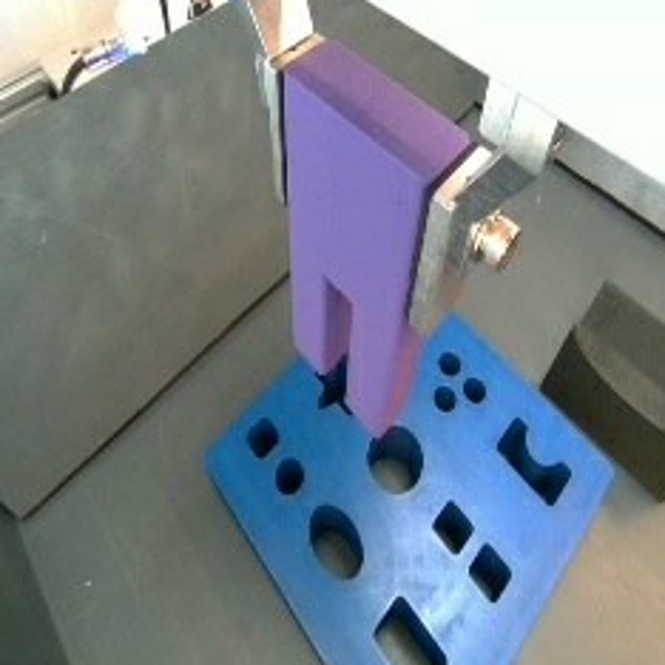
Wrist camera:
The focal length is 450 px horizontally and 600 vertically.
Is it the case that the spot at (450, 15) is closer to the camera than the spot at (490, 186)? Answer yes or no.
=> Yes
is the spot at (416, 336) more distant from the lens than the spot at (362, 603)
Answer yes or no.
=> No
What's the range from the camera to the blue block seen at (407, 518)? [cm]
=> Close to 32.4cm.
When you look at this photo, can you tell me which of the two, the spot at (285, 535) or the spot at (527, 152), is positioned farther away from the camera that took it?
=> It would be the spot at (285, 535).
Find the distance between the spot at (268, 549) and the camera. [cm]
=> Around 31.5cm.
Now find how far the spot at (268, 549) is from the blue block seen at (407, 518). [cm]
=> Close to 10.1cm.
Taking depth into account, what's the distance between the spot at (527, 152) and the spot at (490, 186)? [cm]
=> Around 1.1cm, point to point.
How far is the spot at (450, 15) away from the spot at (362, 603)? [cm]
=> Straight line: 28.5cm.
